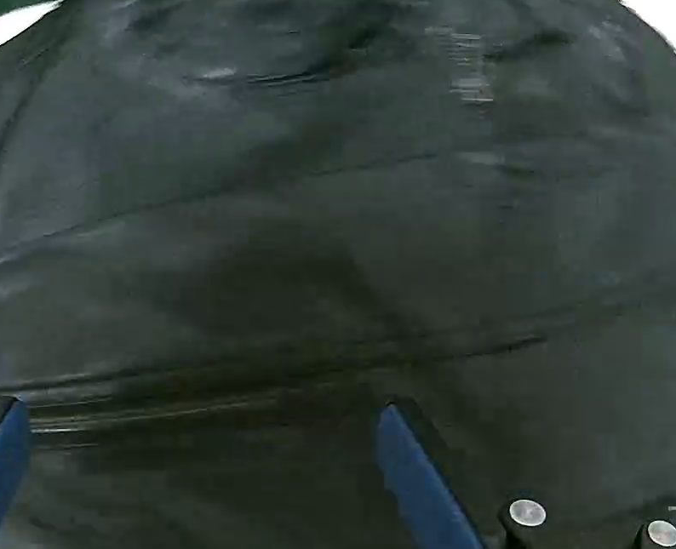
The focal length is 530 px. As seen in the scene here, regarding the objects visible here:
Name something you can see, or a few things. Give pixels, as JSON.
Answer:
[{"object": "black leather jacket", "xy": [293, 240]}]

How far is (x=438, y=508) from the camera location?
8.4cm

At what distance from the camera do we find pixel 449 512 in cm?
8.1

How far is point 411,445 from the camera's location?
3.77 inches

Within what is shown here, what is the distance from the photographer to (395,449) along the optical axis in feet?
0.335

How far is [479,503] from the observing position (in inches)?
3.18
